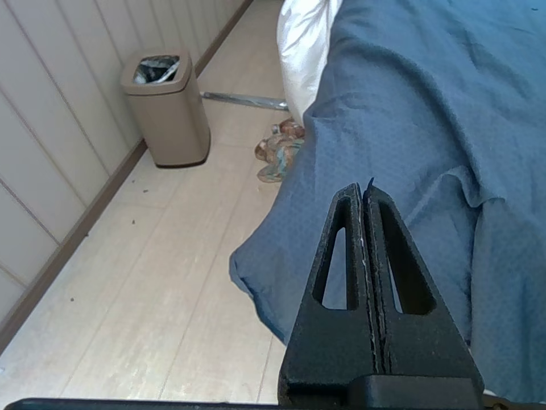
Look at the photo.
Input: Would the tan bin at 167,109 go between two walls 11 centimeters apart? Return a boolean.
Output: False
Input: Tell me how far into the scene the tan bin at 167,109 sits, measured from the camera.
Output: Looks like 99.8 centimeters.
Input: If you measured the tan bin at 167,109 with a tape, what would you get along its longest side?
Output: 33.8 centimeters, roughly.
